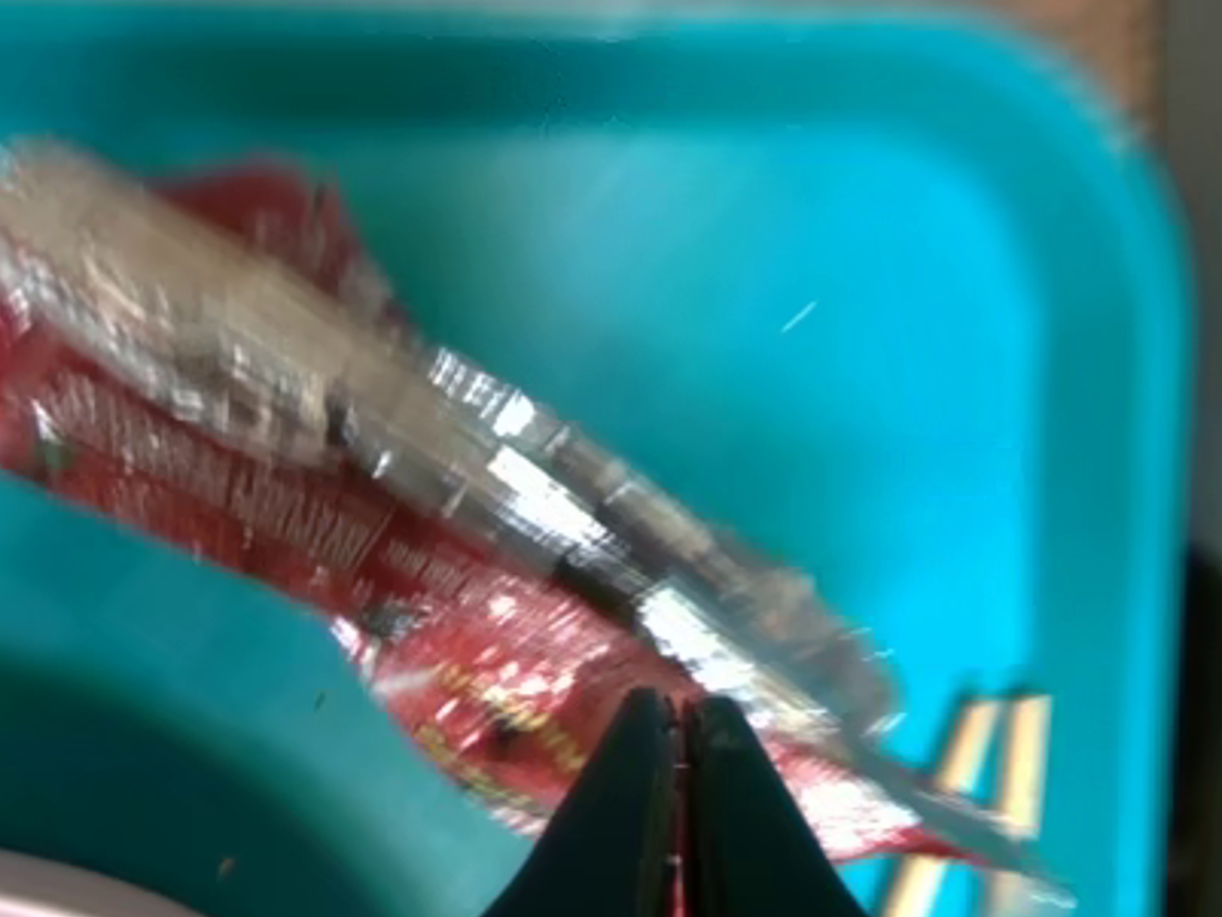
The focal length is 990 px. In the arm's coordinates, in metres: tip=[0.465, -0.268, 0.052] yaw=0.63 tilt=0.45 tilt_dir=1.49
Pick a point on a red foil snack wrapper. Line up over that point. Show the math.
Red foil snack wrapper: at (501, 668)
Where the gripper would land: (621, 659)
Gap right in the picture: about -0.013 m
Gap up in the picture: about -0.001 m
Picture right, in the arm's axes = (cos(yaw), sin(yaw)) = (cos(0.63), sin(0.63)) = (0.808, 0.589)
Picture up, in the arm's axes = (-sin(yaw), cos(yaw)) = (-0.589, 0.808)
Move = gap right * picture right + gap up * picture up = -0.013 * (0.808, 0.589) + (-0.001) * (-0.589, 0.808) = (-0.010, -0.008) m
New position = tip + move = (0.465, -0.268) + (-0.010, -0.008) = (0.455, -0.276) m
Length of the move = sqrt((-0.010)^2 + (-0.008)^2) = 0.013 m
Lined up before the move (within 0.02 m)? 0.013 < 0.02, so yes
